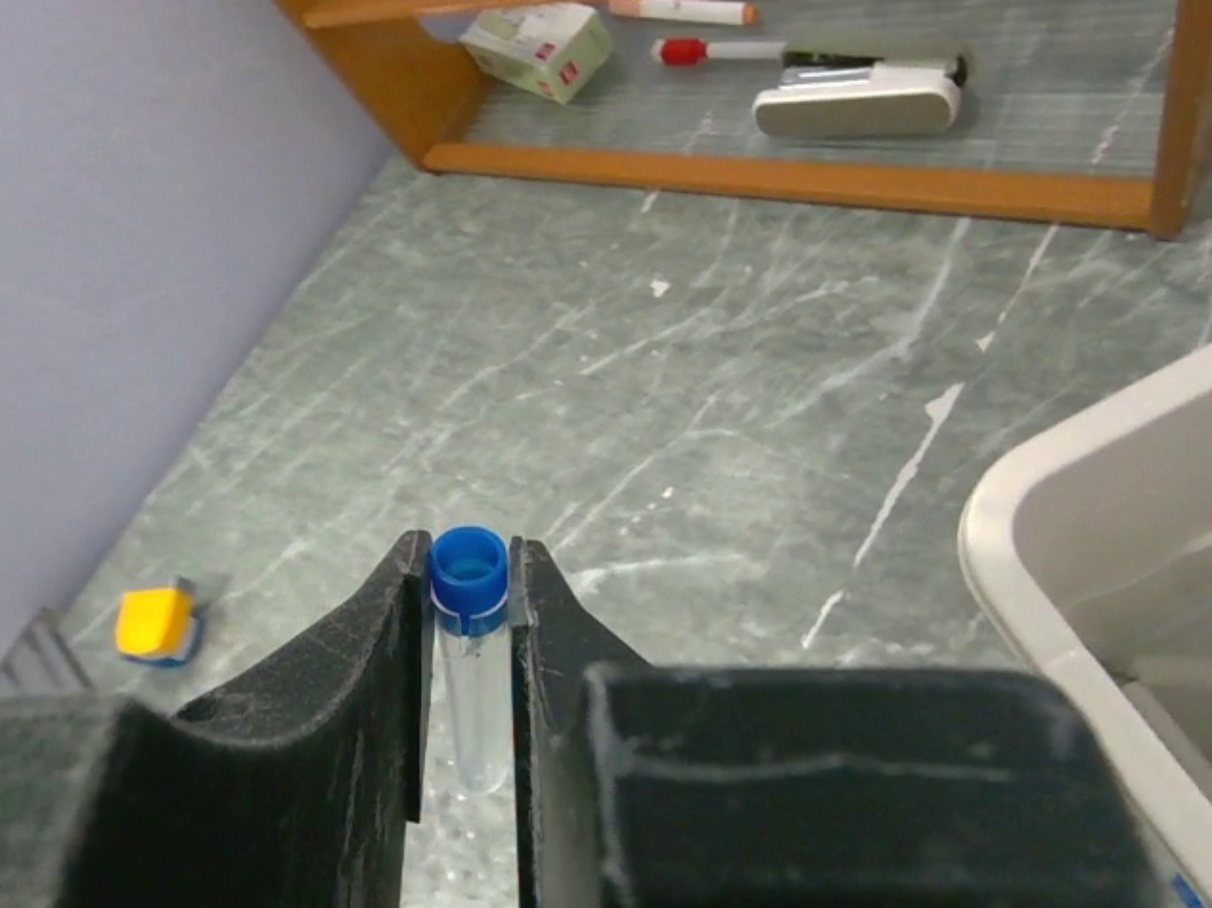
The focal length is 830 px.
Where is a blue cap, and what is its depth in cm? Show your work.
Pixel: (468, 564)
Edge pixels: (468, 527), (468, 636)
Span in pixels = 636 - 527 = 109 px
Physical span: about 1.7 cm
Depth = focal length * physical span / span in pixels = 830 * 1.7 / 109 = 12.9 cm
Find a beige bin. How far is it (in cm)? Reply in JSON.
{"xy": [1134, 518], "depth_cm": 24.8}
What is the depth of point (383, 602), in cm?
11.0
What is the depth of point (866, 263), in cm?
43.6
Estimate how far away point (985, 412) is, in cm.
37.3
